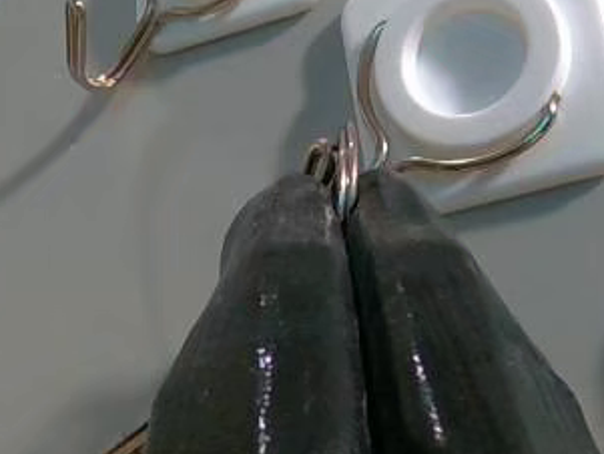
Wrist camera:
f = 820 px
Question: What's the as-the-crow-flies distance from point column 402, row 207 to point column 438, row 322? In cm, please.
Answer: They're about 3.2 cm apart.

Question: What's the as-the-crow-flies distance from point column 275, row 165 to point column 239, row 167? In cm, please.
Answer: They're about 0.8 cm apart.

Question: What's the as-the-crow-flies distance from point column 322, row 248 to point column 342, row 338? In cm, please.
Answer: They're about 1.4 cm apart.

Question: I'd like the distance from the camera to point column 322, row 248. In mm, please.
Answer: It's about 80 mm away.

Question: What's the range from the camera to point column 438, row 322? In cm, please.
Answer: Looks like 6.7 cm.

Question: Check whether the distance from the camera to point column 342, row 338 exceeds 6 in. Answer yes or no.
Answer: No.

